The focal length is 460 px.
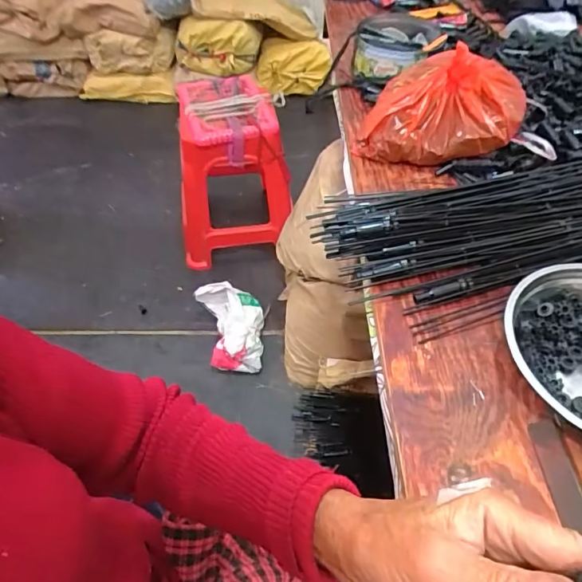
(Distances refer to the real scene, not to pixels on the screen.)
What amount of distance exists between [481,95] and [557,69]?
0.336 m

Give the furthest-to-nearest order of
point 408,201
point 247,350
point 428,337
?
point 247,350 → point 408,201 → point 428,337

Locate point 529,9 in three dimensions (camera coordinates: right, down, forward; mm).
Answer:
(627, -738, 1204)

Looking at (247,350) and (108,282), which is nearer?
(247,350)

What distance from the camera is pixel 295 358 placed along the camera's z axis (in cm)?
133.6

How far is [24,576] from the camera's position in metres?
0.222

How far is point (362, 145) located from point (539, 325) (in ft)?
1.356

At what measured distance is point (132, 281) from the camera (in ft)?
5.230

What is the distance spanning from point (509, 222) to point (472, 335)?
0.181 metres

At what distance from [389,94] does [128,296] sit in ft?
3.637

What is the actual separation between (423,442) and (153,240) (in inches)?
56.05

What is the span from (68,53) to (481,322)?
7.961 ft

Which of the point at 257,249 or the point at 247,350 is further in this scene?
the point at 257,249

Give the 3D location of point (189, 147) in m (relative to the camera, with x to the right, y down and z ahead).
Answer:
(-0.290, -0.408, 1.307)

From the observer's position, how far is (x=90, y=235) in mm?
1766

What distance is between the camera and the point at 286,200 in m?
1.518

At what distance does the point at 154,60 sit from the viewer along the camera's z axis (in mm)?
2222

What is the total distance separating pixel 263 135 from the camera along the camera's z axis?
1327 millimetres

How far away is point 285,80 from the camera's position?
7.837ft

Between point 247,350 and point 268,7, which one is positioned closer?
point 247,350

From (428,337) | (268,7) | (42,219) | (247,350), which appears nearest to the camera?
(428,337)

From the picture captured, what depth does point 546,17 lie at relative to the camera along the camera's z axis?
3.695 feet

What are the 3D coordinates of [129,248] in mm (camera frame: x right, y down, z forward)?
(-602, -159, 1709)
